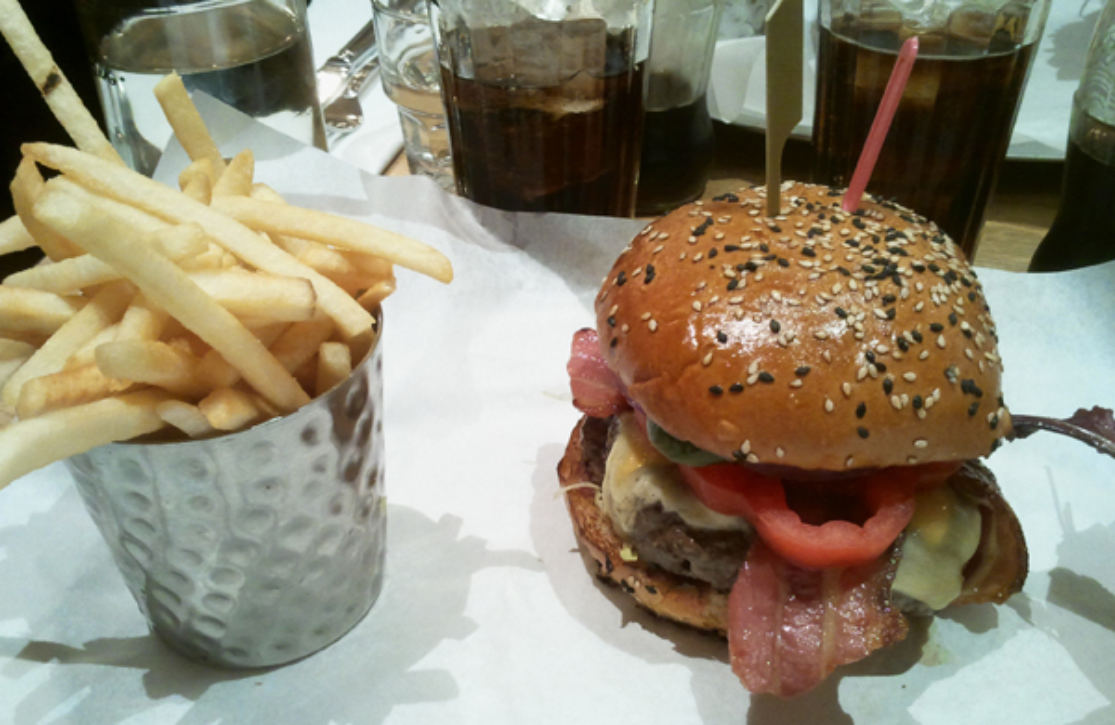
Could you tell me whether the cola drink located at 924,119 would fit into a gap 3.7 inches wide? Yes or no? Yes.
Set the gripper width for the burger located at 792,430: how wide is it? 4.5 inches.
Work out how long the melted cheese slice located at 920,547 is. 3.9 inches.
